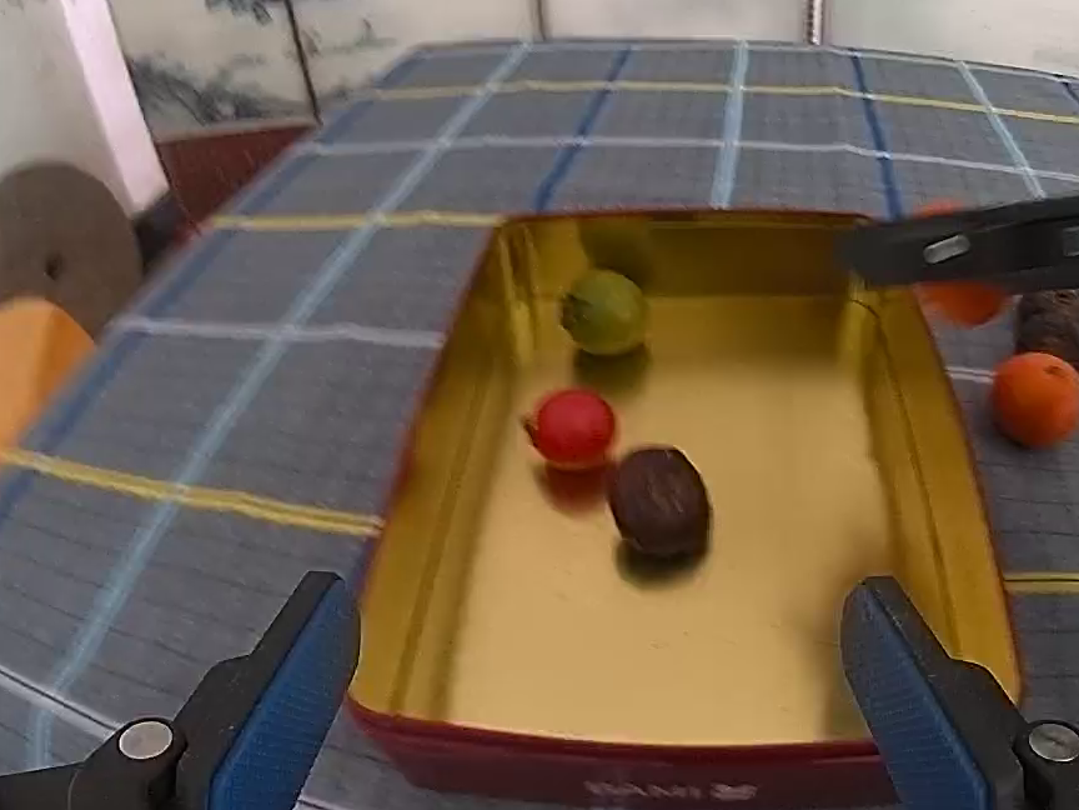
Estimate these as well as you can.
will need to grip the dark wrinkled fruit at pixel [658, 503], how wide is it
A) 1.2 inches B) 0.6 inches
A
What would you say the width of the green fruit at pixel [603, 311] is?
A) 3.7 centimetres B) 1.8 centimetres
A
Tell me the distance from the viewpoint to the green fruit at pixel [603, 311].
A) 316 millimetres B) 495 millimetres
A
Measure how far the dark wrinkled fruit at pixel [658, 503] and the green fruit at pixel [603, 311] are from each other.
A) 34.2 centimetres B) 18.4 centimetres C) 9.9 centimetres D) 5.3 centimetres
C
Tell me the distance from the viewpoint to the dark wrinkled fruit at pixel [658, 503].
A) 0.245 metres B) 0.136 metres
A
